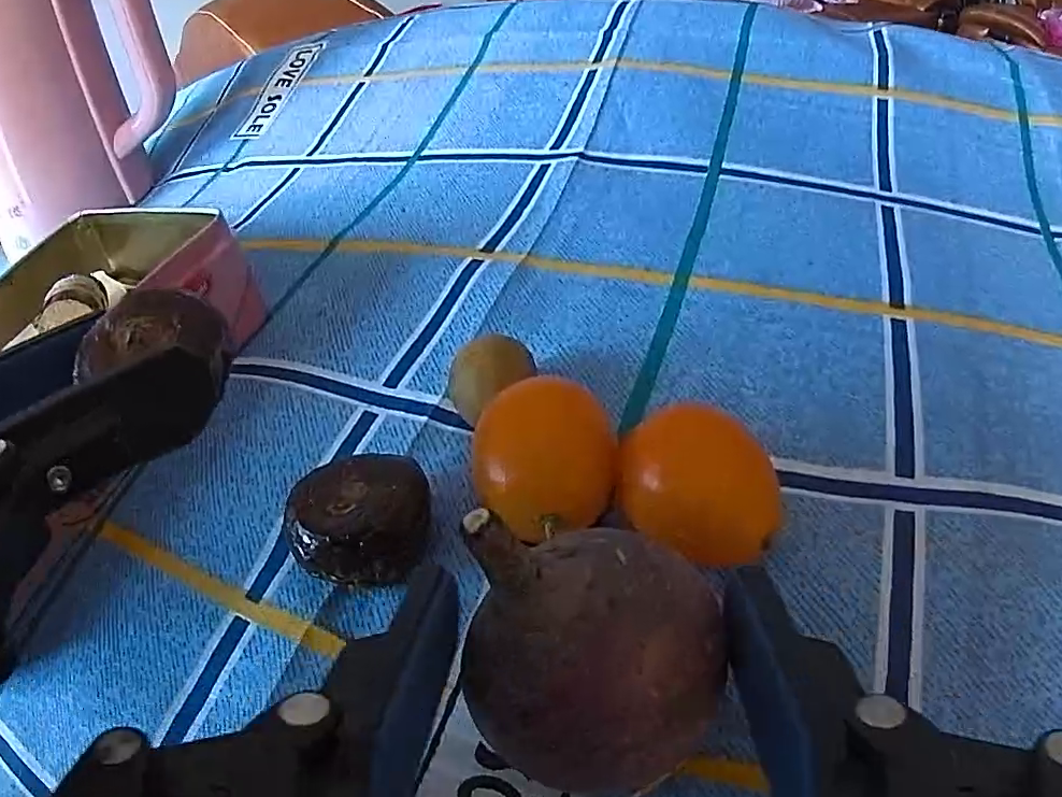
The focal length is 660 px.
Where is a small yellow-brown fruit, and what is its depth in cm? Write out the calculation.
Location: (490, 370)
Edge pixels: (450, 401), (519, 341)
Apparent size = sqrt((519 - 450)^2 + (401 - 341)^2) = 91 px
Real size: about 2.5 cm
Depth = focal length * real size / apparent size = 660 * 2.5 / 91 = 18.1 cm
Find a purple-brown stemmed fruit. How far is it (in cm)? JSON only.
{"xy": [596, 666], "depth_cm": 9.1}
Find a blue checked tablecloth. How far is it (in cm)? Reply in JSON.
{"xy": [956, 230], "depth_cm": 23.9}
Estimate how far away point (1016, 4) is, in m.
2.338
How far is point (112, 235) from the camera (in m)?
0.264
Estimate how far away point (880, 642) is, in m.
0.130
